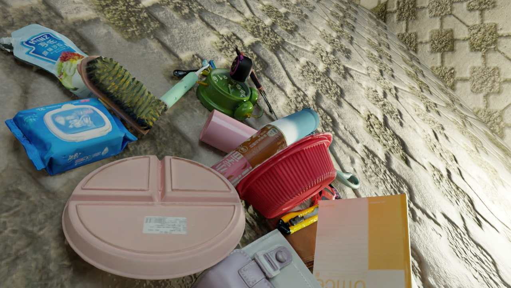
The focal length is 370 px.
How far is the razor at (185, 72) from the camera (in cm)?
84.8
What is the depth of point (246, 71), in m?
0.89
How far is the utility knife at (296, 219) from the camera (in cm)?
64.3
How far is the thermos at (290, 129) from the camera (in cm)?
84.8
